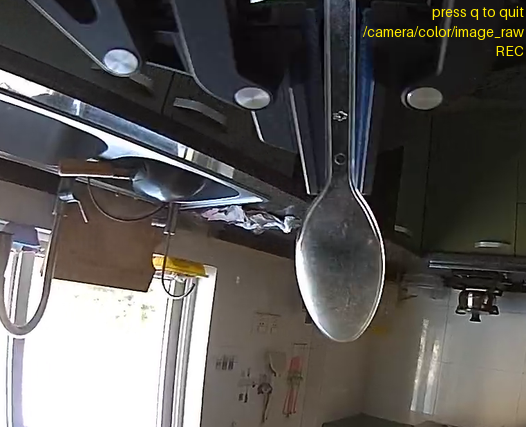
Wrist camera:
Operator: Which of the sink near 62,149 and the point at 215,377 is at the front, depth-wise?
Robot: The sink near 62,149
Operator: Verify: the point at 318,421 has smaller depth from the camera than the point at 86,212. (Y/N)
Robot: N
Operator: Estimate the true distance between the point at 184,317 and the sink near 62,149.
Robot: 893 mm
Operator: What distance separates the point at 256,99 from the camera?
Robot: 86 mm
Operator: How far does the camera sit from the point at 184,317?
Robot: 1648 mm
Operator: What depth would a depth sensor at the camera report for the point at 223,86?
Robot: 83 mm
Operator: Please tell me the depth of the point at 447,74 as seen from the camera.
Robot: 73 mm
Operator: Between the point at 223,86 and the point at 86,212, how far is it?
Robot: 1135 mm
